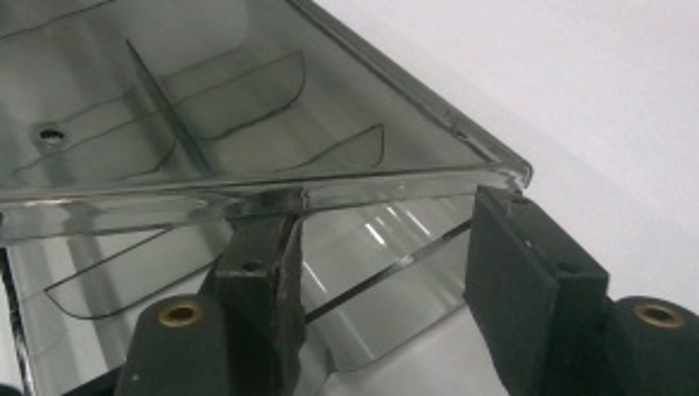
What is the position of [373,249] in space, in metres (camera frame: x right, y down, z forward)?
(0.008, 0.018, 0.179)

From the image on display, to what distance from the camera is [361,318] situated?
161 millimetres

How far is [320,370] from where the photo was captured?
15.1 cm

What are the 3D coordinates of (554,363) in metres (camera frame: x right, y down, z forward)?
(0.029, 0.024, 0.074)

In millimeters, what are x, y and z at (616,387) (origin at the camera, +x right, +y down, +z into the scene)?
(34, 24, 66)

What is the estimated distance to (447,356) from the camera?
0.496ft

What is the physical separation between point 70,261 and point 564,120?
0.199 meters

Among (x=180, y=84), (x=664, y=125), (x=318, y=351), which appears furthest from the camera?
(x=180, y=84)

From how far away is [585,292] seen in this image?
71 mm

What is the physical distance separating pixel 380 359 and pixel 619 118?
14.3 cm

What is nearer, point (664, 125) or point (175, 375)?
point (175, 375)

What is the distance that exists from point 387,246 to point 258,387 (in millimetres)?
105

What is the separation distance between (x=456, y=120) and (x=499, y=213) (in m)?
0.063

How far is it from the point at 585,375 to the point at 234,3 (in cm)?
22.6

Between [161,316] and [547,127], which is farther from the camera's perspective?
[547,127]

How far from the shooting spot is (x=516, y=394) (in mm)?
81

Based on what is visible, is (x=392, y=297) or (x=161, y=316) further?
(x=392, y=297)

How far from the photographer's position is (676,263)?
6.59 inches

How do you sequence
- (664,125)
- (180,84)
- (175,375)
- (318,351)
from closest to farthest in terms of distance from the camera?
1. (175,375)
2. (318,351)
3. (664,125)
4. (180,84)

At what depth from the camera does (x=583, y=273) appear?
7.1 cm

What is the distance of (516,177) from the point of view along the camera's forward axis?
0.419 ft

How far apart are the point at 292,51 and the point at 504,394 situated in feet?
0.513

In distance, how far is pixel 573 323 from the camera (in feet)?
0.236
